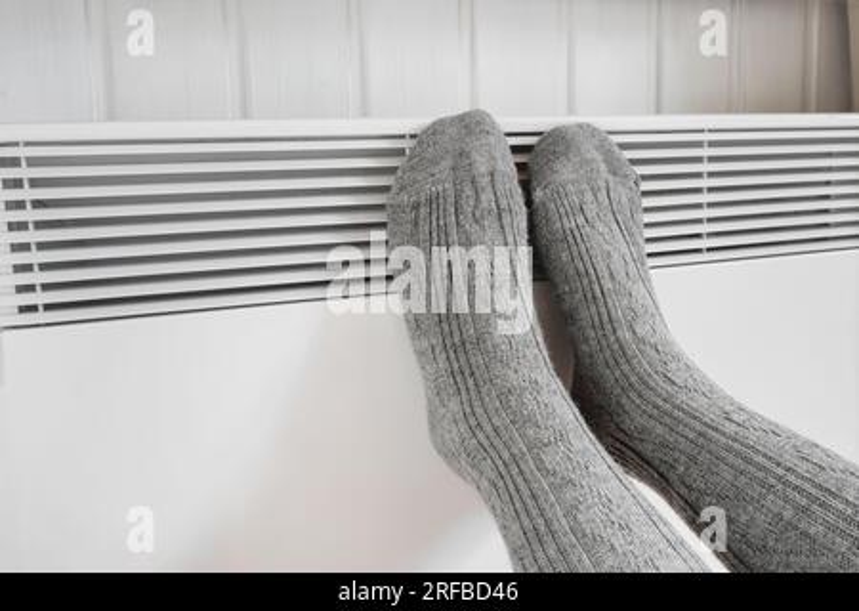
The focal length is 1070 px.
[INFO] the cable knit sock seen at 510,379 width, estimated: 9 cm.
